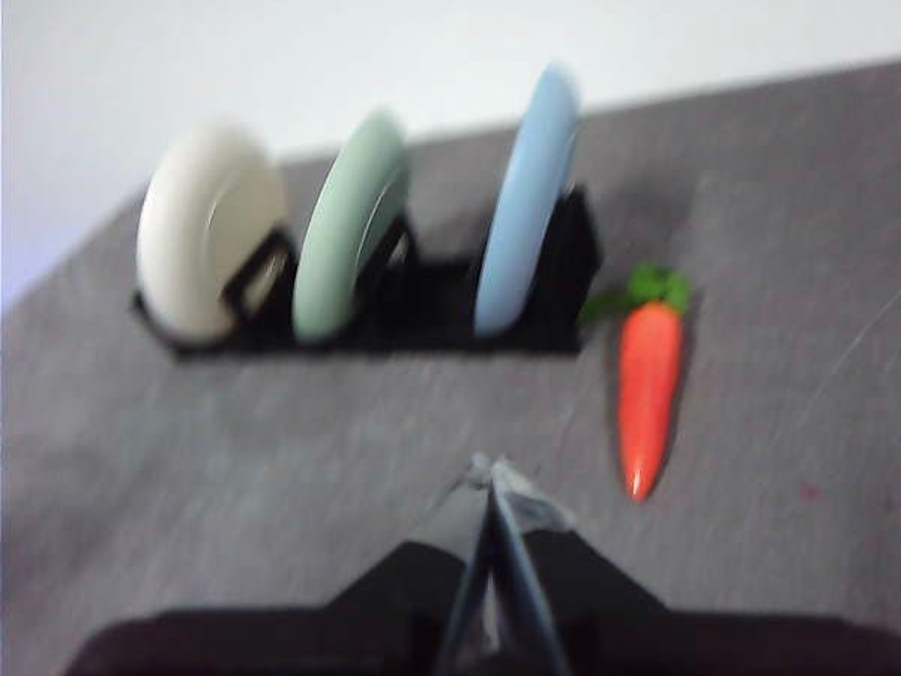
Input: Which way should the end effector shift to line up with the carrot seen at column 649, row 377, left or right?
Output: Right
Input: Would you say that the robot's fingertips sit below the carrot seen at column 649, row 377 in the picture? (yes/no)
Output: Yes
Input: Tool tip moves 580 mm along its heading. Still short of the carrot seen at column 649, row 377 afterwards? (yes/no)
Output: No
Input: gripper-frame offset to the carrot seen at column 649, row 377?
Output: 100 mm right; 100 mm down; 276 mm forward
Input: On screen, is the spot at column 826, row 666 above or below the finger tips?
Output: Below
